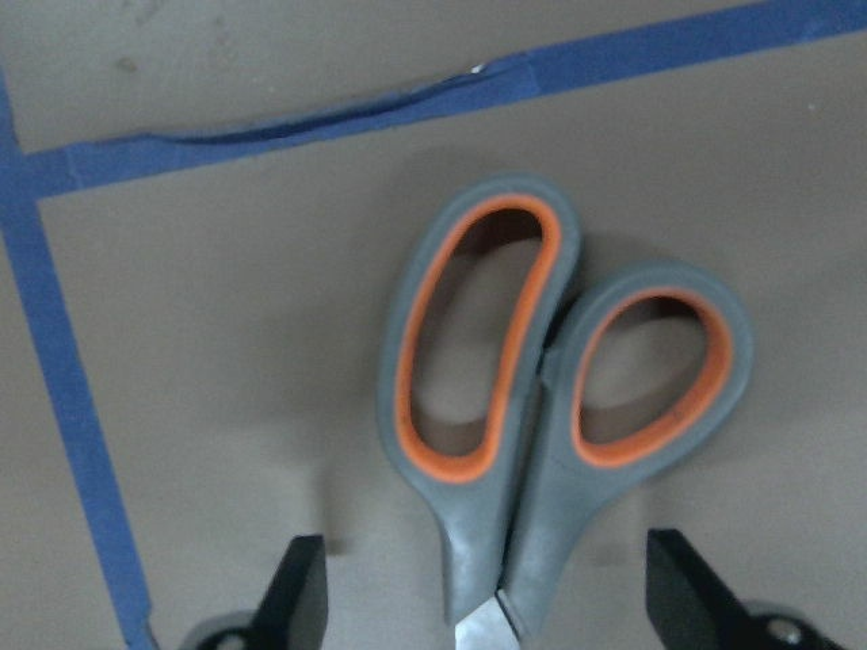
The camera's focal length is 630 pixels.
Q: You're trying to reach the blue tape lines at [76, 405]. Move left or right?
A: Left.
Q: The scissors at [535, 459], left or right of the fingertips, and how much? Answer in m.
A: Right by 0.011m.
